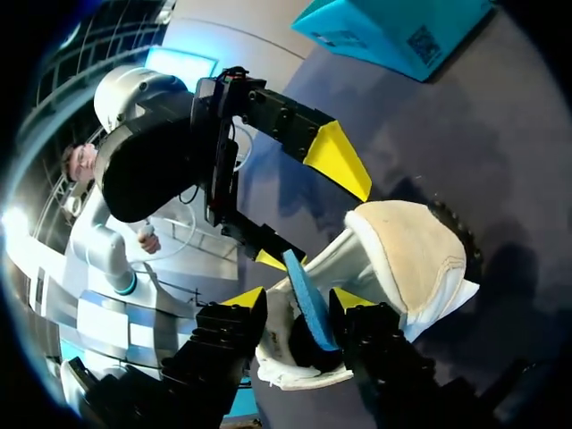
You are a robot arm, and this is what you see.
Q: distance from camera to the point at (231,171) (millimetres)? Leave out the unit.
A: 146
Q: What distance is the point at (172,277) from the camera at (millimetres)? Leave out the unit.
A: 1808
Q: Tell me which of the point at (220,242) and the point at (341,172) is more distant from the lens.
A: point at (220,242)
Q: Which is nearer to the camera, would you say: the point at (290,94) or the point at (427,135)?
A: point at (427,135)
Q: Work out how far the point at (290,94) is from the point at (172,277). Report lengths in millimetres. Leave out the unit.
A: 2252
